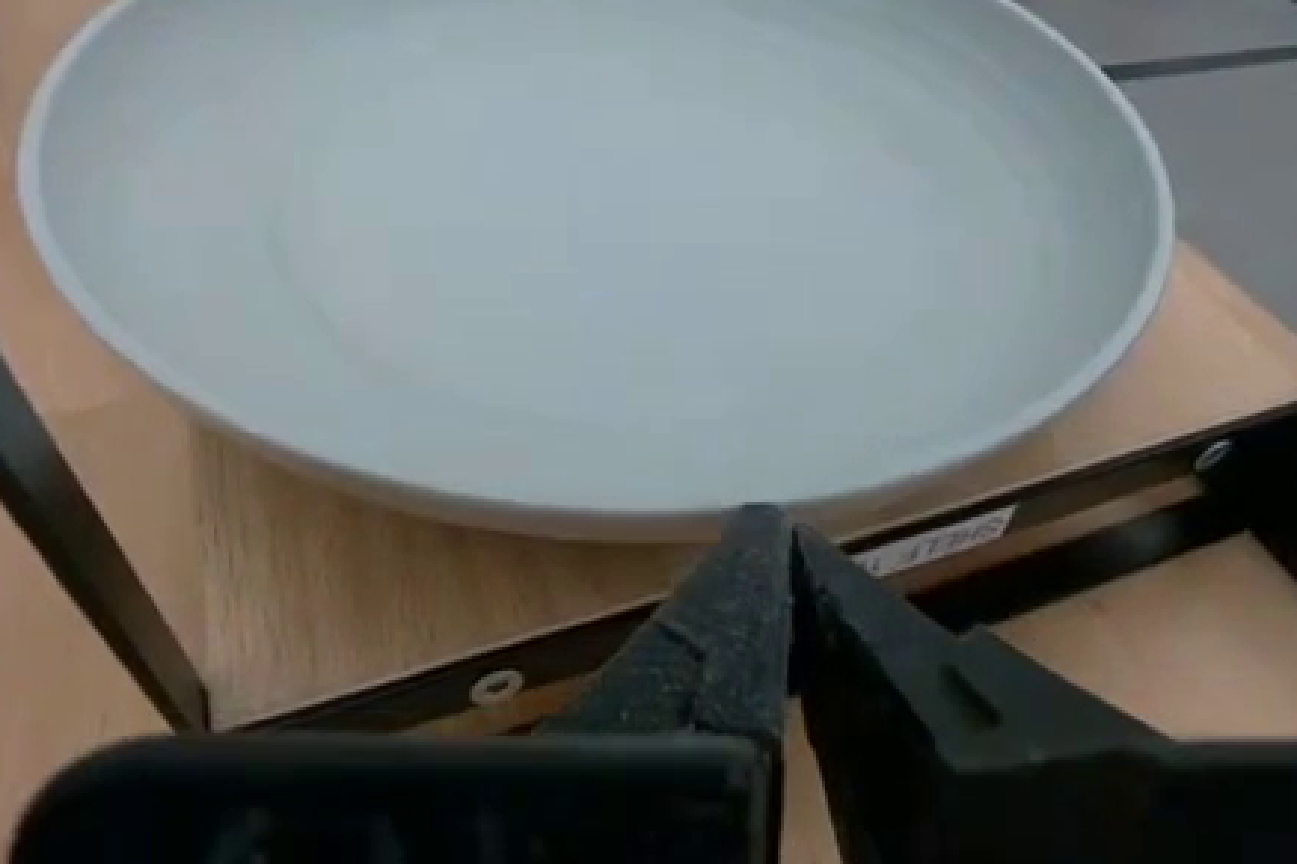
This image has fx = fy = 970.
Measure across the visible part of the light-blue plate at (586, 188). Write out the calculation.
True span ≈ 17.6 cm
Edges: (29, 230), (1168, 183)
Span in the image = √((1168 - 29)² + (230 - 183)²) = 1140 px
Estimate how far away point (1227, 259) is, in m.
1.696
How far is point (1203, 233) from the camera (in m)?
1.749
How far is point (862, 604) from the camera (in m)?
0.080
